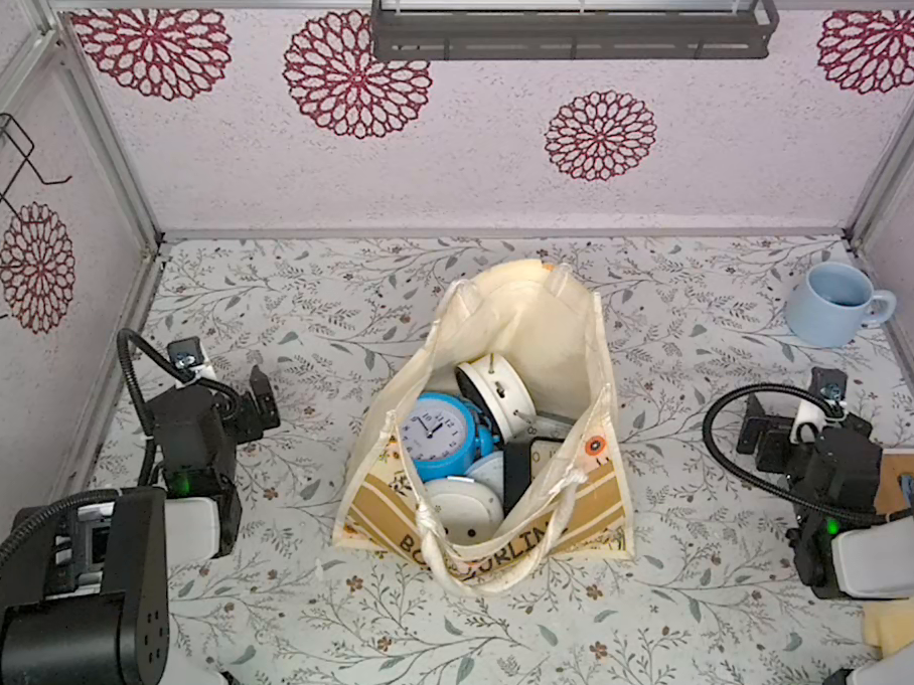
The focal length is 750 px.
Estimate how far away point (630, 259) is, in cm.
121.2
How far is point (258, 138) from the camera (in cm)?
113.1
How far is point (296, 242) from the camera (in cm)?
122.7
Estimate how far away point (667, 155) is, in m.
1.17
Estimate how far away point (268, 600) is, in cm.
86.2
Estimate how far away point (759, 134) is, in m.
1.15
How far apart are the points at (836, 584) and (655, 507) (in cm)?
26.9
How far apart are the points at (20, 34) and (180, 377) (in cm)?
51.2
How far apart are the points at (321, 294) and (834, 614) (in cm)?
80.6
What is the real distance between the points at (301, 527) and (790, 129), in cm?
90.1
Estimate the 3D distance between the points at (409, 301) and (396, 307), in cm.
2.4
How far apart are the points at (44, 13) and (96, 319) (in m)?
0.43
